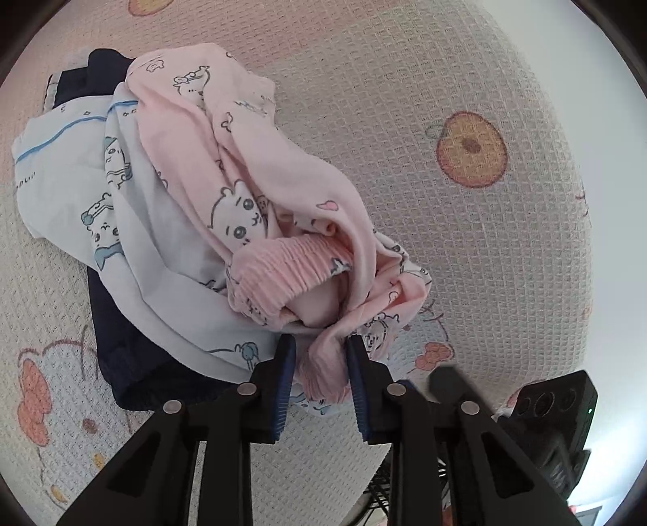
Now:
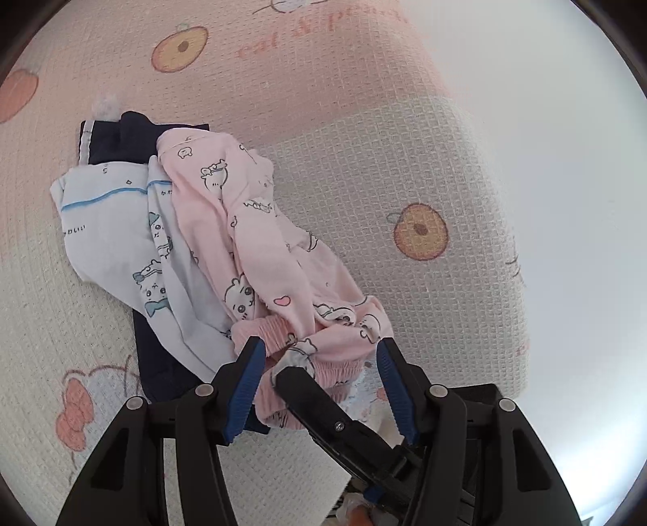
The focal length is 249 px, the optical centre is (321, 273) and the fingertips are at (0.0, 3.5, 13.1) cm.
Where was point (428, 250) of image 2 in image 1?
[483, 173]
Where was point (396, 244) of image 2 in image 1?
[440, 166]
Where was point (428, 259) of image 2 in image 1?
[484, 186]
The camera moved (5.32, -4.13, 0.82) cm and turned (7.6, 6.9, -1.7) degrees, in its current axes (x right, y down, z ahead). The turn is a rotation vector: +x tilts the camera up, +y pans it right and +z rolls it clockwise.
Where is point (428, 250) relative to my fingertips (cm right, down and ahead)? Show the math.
In image 1: (483, 173)
Lens distortion: too large to triangulate
Depth ≈ 24.0 cm
Right of the camera ≈ 11.2 cm
Down from the camera ≈ -2.5 cm
From the fingertips = (right, down, depth) - fingertips = (11.2, -2.5, 24.0) - (0.0, 3.5, 13.1) = (11.2, -6.0, 10.9) cm
Would the fingertips close on that exact spot? no
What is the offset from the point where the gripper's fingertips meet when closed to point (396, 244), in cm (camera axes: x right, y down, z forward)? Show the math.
In image 1: (440, 166)
Lens distortion: too large to triangulate
Depth ≈ 25.4 cm
Right of the camera ≈ 7.9 cm
Down from the camera ≈ -3.1 cm
From the fingertips = (right, down, depth) - fingertips = (7.9, -3.1, 25.4) - (0.0, 3.5, 13.1) = (7.9, -6.6, 12.3) cm
Would the fingertips close on that exact spot? no
